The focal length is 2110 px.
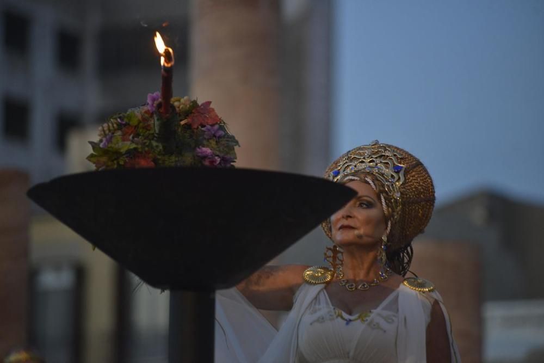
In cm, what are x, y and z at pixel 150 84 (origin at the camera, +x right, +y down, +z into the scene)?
(-378, -304, 6587)

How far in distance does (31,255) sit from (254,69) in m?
28.6

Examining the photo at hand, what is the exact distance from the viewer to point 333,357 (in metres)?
7.37

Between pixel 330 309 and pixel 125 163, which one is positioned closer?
pixel 125 163

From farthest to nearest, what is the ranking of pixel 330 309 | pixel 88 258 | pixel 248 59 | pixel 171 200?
pixel 88 258, pixel 248 59, pixel 330 309, pixel 171 200

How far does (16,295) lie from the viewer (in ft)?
61.6

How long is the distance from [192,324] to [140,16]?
9.51ft

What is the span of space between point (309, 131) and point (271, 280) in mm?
51729

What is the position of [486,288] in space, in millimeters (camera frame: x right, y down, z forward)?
(4342, 2174, 42750)

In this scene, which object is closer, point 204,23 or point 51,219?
point 204,23

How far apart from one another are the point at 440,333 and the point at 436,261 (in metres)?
11.1

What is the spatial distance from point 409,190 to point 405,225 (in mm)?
135

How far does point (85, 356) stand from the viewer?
43750 millimetres

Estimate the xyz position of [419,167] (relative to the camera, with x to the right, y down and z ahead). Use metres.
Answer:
(0.56, -0.05, 8.04)

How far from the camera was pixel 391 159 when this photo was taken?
7949 mm

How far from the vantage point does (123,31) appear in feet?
225

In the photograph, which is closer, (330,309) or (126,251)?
(126,251)

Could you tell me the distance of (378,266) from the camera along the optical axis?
25.5 ft

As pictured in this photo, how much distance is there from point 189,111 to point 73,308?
129 feet

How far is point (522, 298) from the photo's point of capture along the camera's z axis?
42.8m

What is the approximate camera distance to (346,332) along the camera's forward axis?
7367mm

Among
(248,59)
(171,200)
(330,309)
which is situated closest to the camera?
(171,200)

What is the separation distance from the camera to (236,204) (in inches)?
213
